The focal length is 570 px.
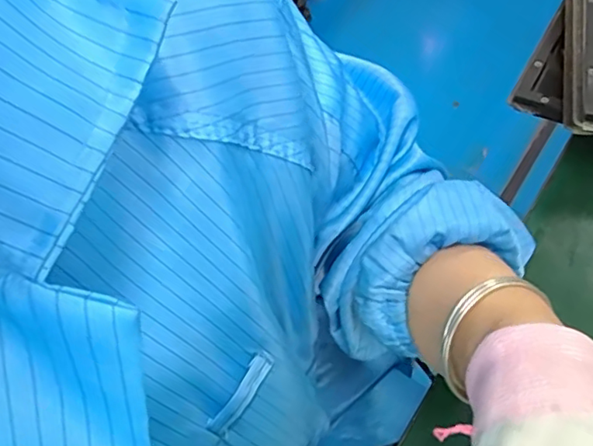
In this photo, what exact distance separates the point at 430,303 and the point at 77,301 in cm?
16.0

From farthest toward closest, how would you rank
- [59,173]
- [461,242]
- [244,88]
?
[461,242], [244,88], [59,173]

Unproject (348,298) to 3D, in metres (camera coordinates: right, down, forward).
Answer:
(0.029, 0.041, 0.303)

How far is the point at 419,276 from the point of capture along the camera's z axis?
26.3 centimetres

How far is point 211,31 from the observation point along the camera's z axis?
0.195m

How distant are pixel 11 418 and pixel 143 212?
75 millimetres

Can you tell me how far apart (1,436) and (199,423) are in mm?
82

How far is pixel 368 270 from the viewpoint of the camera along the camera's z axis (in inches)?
10.84

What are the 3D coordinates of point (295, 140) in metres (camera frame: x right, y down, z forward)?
(0.001, -0.032, 0.230)

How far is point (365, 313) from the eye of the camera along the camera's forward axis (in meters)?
0.284

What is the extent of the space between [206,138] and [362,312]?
0.428 feet

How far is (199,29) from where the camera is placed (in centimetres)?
19.3

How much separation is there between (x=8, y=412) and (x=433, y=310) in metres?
0.166

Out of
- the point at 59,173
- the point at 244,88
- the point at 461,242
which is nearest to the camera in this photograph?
the point at 59,173

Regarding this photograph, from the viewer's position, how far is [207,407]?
218mm

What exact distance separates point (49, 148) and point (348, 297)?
0.193 m

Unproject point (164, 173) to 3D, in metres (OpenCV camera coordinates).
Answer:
(-0.040, -0.015, 0.197)

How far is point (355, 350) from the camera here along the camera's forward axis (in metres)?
0.329

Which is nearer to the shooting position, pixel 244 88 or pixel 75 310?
pixel 75 310

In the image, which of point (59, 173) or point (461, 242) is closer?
point (59, 173)

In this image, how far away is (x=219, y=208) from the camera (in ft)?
0.675

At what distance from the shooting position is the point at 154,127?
0.628 feet
